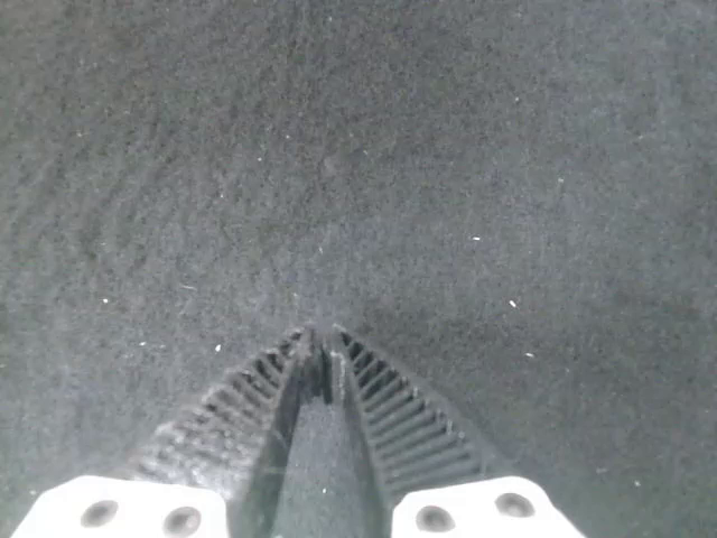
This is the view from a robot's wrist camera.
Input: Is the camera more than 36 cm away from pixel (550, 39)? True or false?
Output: False
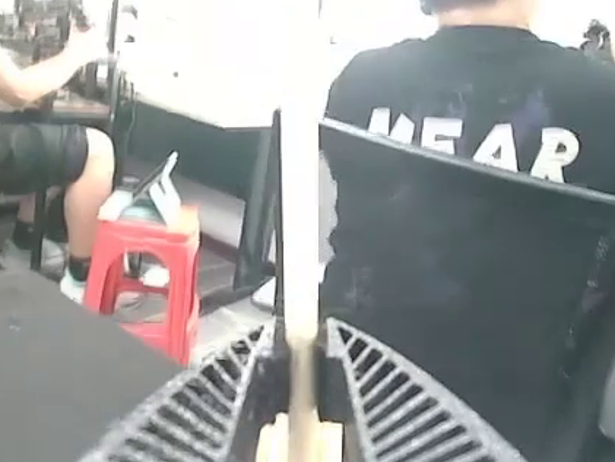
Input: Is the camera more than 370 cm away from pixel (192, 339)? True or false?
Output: False
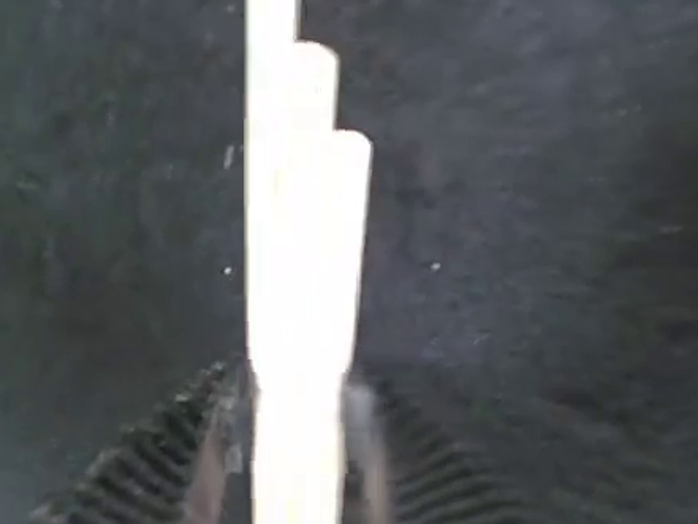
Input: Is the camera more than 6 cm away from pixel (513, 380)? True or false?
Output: True
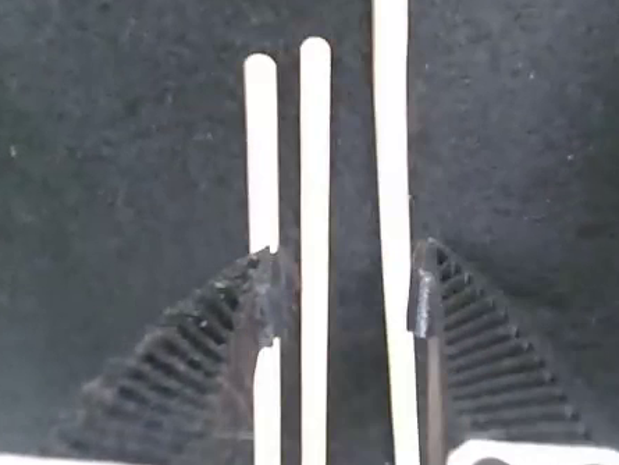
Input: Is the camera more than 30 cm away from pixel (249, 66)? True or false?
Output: False
